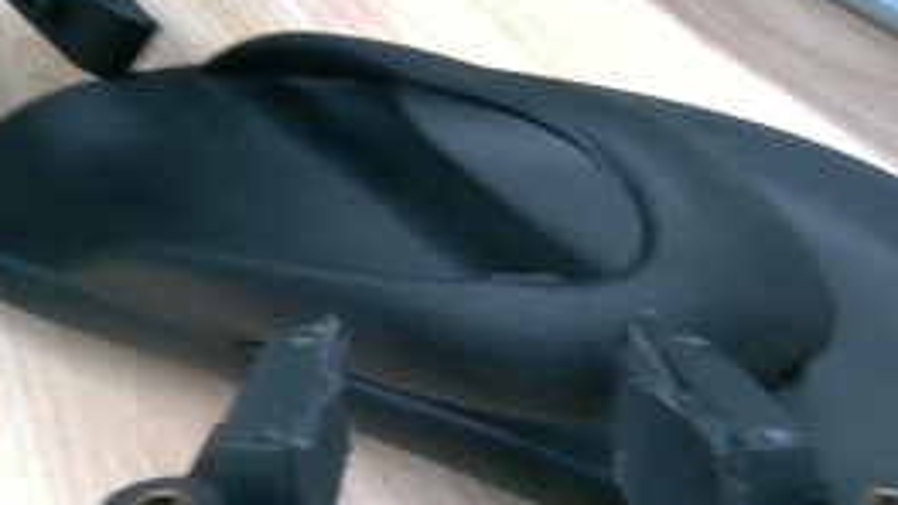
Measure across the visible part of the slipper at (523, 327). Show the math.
True span ≈ 8.7 cm
Edge pixels: (482, 474), (592, 90)
Span in the image = √((592 − 482)² + (474 − 90)²) = 399 px
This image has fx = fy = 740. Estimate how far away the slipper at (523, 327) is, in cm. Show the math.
Depth = focal length × true span / span in the image = 740 × 8.7 / 399 = 16.1 cm
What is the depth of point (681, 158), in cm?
14.0
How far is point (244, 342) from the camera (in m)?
0.166
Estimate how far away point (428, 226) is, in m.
0.168
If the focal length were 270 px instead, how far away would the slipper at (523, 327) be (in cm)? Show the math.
Depth = focal length × true span / span in the image = 270 × 8.7 / 399 = 5.9 cm
